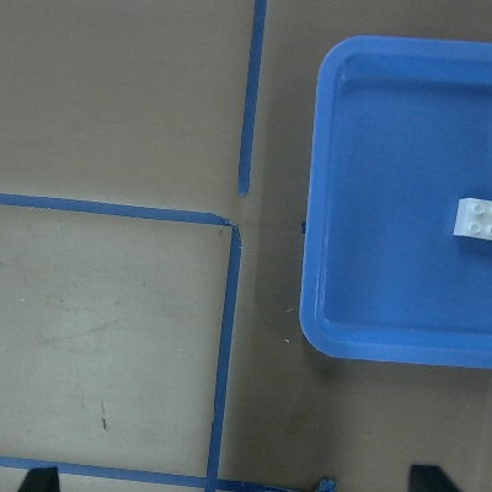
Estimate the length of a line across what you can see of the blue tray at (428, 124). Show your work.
Actual span ~ 26.2 cm
Edges: (440, 363), (460, 42)
Apparent span = sqrt((460 - 440)**2 + (363 - 42)**2) = 322 px
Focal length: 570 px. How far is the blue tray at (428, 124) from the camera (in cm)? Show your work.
Depth = focal length * actual span / apparent span = 570 * 26.2 / 322 = 46.4 cm
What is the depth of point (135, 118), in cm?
50.2
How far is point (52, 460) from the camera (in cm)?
52.2
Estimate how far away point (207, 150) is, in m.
0.50
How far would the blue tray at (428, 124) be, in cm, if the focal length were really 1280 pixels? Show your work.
Depth = focal length * actual span / apparent span = 1280 * 26.2 / 322 = 104.1 cm
